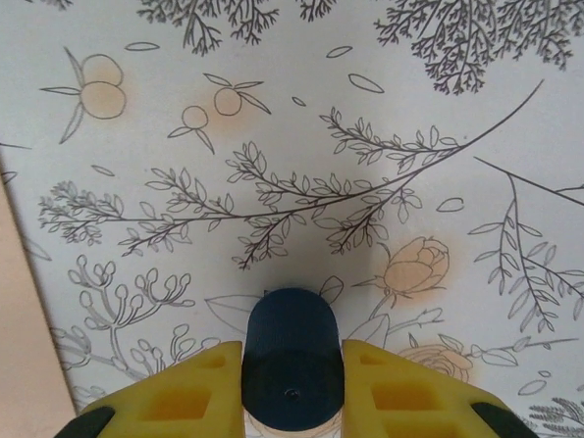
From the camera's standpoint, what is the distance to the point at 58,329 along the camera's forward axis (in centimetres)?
11.4

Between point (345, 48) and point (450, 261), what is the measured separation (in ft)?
0.21

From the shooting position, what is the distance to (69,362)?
0.390 ft

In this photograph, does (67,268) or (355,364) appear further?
(67,268)

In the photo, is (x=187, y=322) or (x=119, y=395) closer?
(x=119, y=395)

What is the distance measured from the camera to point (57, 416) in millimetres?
125

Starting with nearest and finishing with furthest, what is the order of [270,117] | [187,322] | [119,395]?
[119,395]
[270,117]
[187,322]

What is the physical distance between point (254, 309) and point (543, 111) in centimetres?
8.9

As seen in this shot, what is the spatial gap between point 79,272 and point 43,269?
0.01m

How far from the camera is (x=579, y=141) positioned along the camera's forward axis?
0.10 metres

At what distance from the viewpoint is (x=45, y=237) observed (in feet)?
0.34

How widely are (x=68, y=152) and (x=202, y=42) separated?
0.04 meters

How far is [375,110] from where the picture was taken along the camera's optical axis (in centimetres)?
9.3

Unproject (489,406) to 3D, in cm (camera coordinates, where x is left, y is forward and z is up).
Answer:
(-3.3, 6.3, -3.1)

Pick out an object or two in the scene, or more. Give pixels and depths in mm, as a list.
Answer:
- dark blue cap [292,325]: 92 mm

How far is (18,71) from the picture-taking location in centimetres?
8.9

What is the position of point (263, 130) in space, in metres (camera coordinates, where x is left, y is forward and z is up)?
(0.007, 0.094, 0.022)

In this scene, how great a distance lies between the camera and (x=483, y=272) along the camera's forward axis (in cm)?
10.8
